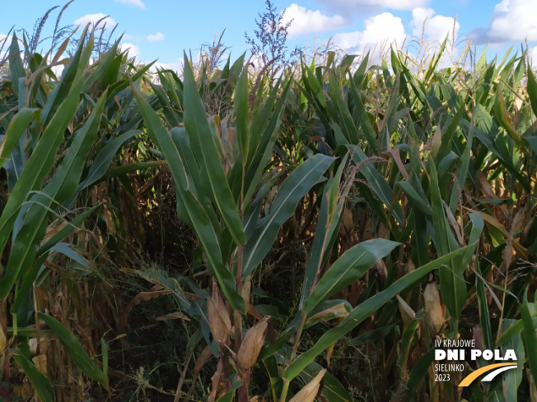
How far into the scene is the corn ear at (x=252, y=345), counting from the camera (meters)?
2.27 meters

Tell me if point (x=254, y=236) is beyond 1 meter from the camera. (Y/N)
Y

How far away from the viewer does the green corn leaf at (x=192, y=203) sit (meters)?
2.28 meters

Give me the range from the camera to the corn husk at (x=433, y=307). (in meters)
2.51 meters

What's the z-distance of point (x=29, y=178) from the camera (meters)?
2.36 meters

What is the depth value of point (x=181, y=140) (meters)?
2.32 meters

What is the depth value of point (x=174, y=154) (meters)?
2.26 meters

